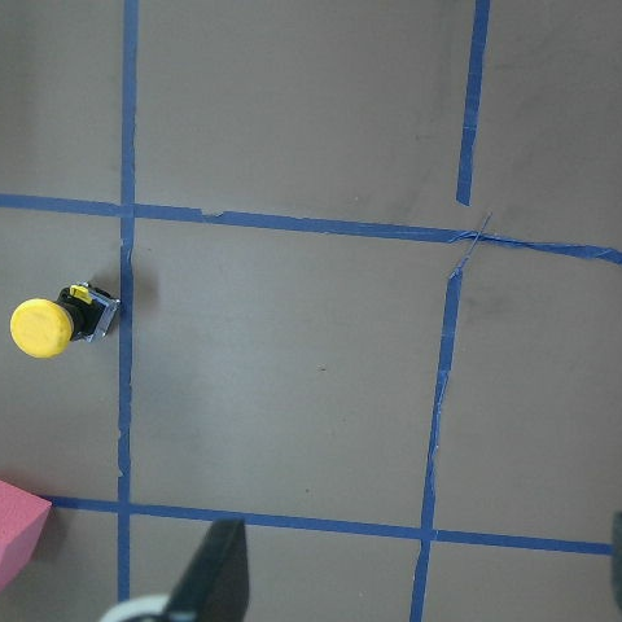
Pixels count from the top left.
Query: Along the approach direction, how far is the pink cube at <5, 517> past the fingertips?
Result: 272 millimeters
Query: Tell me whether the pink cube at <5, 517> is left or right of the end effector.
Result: left
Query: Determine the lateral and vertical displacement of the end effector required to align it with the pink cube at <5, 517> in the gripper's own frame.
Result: left by 294 millimeters, down by 124 millimeters
